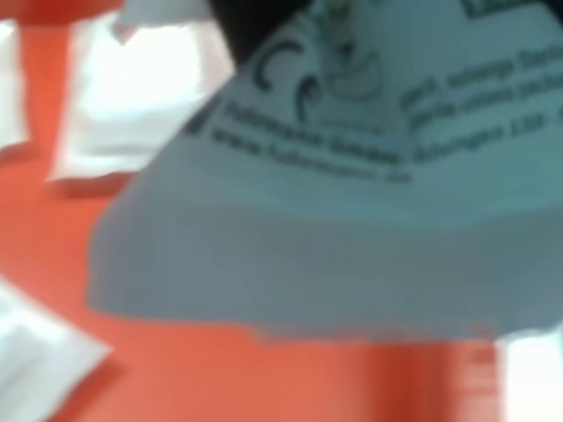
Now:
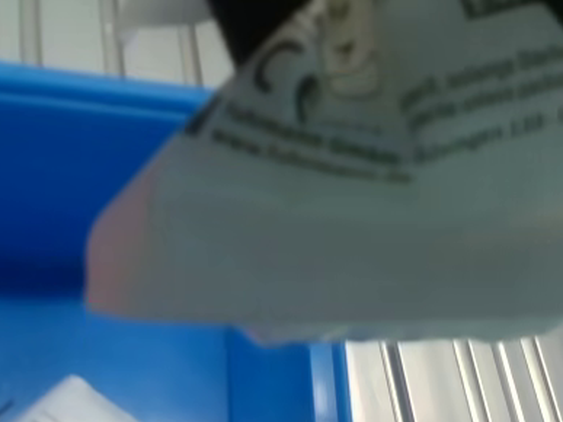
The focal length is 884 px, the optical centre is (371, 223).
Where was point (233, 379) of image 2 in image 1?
out of view
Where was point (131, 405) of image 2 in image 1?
out of view
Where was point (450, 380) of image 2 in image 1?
out of view
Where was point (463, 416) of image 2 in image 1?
out of view
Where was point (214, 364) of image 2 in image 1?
out of view
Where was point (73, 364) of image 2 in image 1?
out of view
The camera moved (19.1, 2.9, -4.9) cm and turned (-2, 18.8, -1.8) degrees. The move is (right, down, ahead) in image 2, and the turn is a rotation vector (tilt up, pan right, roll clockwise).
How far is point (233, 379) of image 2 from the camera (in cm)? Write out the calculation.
Same point in image 1: out of view, so can't triangulate
Estimated depth ≈ 39.4 cm
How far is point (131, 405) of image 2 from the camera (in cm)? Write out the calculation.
Same point in image 1: out of view, so can't triangulate
Estimated depth ≈ 38.3 cm
